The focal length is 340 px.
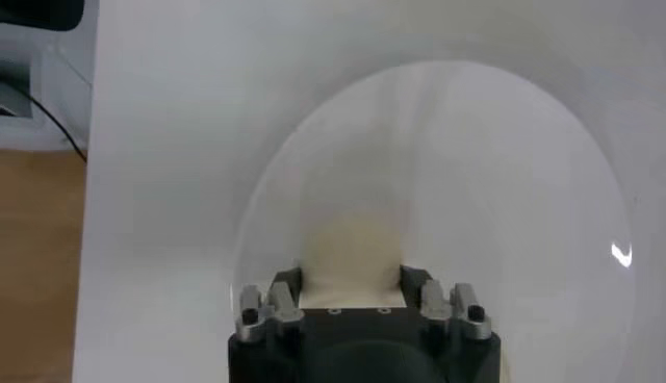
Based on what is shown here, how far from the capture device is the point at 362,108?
0.762ft

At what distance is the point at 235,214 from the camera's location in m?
0.23

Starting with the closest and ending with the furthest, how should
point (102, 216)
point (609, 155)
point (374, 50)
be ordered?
point (102, 216) → point (374, 50) → point (609, 155)

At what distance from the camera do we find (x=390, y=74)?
0.764 ft

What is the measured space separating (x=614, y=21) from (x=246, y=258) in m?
0.36

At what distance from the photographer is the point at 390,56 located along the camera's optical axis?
25.4 cm

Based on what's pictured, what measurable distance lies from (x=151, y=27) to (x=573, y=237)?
355 mm

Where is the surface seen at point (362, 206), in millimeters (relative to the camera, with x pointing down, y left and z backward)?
(6, -19, -243)

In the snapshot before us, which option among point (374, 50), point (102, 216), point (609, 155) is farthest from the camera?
point (609, 155)

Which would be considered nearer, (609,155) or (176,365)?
(176,365)

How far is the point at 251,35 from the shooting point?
9.18 inches

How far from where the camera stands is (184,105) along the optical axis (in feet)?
0.74

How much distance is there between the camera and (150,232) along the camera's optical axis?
0.725 ft

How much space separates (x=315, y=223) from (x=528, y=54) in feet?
0.73

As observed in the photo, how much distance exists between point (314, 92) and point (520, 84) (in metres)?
0.16

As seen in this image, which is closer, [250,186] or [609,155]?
[250,186]

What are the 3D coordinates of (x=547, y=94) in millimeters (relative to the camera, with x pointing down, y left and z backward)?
(-80, -165, -263)

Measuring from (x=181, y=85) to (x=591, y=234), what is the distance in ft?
1.11

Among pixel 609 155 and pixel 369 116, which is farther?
pixel 609 155

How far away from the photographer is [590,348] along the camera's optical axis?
0.943ft

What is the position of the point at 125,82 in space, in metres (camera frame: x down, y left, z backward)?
(-0.074, 0.135, -0.218)

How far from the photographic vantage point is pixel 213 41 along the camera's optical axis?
228mm

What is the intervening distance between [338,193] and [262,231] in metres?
0.06
